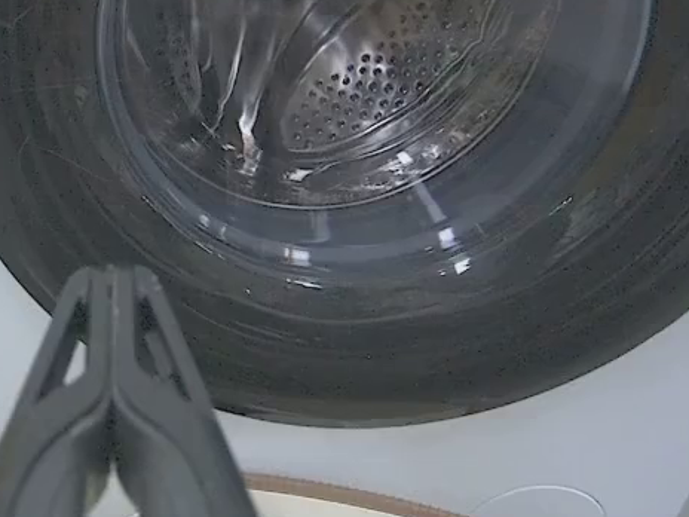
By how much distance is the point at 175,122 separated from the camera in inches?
18.66

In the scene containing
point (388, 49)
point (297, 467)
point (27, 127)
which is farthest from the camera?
point (297, 467)

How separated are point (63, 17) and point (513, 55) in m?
0.281

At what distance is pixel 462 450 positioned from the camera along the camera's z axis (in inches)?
23.86

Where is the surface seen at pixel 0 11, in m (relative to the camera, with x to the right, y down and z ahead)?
(-0.183, -0.137, 0.362)

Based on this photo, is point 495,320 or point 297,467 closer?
point 495,320

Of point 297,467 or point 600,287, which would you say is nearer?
point 600,287

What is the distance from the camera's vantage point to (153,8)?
430 mm

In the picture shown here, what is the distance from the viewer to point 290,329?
49.4 cm

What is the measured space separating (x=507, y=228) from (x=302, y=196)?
0.132 meters

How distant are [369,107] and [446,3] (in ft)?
0.255

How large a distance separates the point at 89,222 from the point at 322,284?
0.541 ft

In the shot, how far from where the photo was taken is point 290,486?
584 mm

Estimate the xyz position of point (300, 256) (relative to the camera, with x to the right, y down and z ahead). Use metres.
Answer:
(-0.031, -0.001, 0.524)

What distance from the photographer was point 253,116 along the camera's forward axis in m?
0.491

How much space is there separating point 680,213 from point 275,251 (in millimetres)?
238

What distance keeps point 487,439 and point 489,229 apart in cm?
17.7

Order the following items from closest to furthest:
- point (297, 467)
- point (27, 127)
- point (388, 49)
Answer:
point (27, 127) < point (388, 49) < point (297, 467)

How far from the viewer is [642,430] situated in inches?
24.40

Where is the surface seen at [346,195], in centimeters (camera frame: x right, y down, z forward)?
(0.0, -4.4, 52.6)

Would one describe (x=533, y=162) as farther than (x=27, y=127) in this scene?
Yes

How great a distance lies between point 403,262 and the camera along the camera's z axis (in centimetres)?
52.5

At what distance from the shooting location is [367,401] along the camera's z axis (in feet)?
1.700
